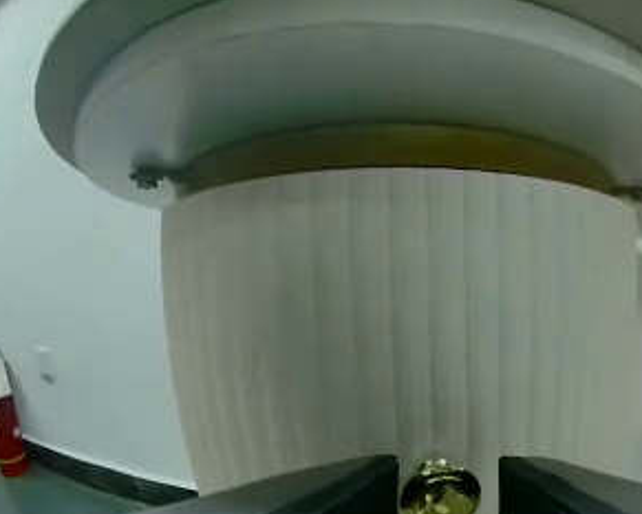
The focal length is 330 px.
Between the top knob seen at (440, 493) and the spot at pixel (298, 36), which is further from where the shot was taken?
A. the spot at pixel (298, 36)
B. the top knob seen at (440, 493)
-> A. the spot at pixel (298, 36)
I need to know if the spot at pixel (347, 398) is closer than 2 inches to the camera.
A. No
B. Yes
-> A. No
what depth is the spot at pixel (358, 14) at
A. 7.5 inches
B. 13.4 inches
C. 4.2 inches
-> C. 4.2 inches
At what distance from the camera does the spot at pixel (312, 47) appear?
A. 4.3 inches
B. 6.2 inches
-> A. 4.3 inches
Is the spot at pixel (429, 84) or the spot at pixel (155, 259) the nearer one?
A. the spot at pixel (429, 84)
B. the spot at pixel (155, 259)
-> A. the spot at pixel (429, 84)
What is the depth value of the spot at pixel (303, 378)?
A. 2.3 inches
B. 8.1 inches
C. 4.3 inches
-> C. 4.3 inches
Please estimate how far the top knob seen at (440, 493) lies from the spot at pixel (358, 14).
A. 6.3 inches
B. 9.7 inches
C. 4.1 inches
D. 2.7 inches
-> A. 6.3 inches
